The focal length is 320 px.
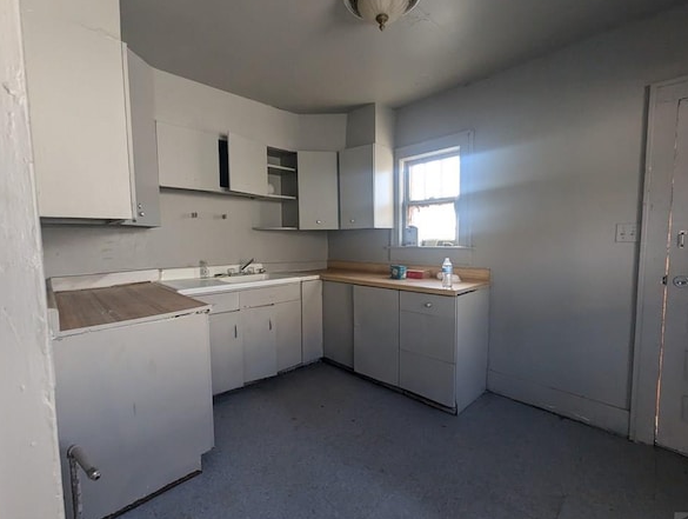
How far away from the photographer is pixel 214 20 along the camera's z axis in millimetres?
1908

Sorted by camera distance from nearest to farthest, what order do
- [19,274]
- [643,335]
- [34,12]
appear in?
[19,274] < [34,12] < [643,335]

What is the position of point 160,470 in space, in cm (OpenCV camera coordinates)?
(-89, 102, 157)

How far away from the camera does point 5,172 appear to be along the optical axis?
30 cm

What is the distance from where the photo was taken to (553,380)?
2256 mm

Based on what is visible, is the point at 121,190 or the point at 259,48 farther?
the point at 259,48

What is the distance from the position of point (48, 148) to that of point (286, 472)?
1.89 metres

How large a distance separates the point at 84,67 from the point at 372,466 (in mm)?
2406

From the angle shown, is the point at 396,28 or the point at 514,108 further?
the point at 514,108

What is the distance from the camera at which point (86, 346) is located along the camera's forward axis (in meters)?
1.35

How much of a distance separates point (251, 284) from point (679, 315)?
2763mm

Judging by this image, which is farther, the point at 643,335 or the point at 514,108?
the point at 514,108

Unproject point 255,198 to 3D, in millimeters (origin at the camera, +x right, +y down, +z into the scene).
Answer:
(-867, -604, 3167)

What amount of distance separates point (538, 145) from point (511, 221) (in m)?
0.56

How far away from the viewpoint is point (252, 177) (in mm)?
2883

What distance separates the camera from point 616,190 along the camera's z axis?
1.98m

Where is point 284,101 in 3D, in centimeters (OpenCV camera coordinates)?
(-57, -150, 304)

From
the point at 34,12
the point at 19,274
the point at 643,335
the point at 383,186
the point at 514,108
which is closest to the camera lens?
the point at 19,274

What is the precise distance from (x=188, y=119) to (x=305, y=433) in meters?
2.56

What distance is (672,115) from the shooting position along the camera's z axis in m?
1.79

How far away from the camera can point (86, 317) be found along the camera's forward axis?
1509 millimetres

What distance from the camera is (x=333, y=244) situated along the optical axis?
3.73 metres

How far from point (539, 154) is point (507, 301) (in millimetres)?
1097
